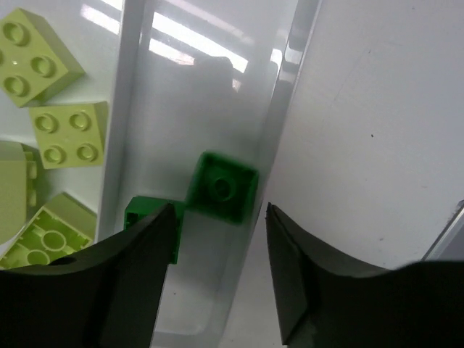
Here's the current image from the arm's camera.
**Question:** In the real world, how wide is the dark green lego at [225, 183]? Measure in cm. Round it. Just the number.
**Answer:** 4

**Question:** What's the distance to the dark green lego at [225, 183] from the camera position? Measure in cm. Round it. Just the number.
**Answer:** 16

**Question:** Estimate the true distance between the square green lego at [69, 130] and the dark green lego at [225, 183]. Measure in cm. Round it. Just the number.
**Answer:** 8

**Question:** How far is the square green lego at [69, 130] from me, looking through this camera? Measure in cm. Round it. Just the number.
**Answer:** 14

